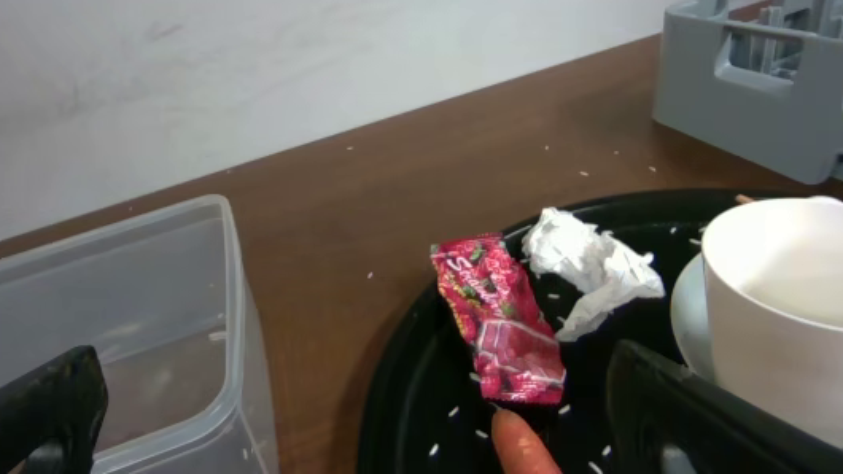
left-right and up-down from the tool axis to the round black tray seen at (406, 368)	right by 2.7 cm / down by 14.9 cm
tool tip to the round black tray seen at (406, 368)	21.2 cm
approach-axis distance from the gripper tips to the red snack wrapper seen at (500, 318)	17.2 cm
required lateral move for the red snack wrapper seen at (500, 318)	right
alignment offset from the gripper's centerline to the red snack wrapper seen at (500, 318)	right by 8.5 cm / down by 13.4 cm
